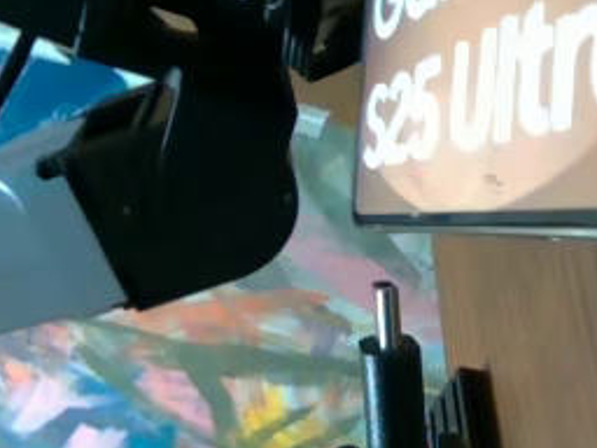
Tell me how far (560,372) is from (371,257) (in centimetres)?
55.2

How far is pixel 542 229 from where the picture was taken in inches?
2.51

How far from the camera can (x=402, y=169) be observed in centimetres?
9.7

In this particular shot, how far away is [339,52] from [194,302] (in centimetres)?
87.5

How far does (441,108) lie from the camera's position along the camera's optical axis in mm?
86

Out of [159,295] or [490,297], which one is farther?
[490,297]

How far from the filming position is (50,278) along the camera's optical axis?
0.258m

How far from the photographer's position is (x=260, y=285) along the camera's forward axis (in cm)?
102.7

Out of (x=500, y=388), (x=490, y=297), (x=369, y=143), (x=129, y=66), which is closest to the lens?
(x=369, y=143)

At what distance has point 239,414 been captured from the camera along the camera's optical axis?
122.4 cm

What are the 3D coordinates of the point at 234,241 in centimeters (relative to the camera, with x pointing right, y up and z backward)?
(-2.0, -0.6, -25.5)

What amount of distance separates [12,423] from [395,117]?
51.75 inches

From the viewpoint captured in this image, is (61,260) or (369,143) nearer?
(369,143)

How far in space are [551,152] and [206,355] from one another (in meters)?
1.100

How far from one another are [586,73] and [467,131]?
0.021 metres

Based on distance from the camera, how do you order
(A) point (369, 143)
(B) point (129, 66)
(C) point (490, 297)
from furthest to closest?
(C) point (490, 297)
(B) point (129, 66)
(A) point (369, 143)

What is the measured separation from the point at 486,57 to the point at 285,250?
2.982 feet

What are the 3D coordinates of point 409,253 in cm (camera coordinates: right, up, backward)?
(14.5, -3.8, -96.4)

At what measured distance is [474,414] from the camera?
19.81 inches

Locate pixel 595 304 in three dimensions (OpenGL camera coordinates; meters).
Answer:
(0.167, -0.045, -0.409)

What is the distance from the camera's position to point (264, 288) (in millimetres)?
1028

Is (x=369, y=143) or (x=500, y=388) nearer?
(x=369, y=143)

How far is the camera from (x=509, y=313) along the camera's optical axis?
51.3 cm
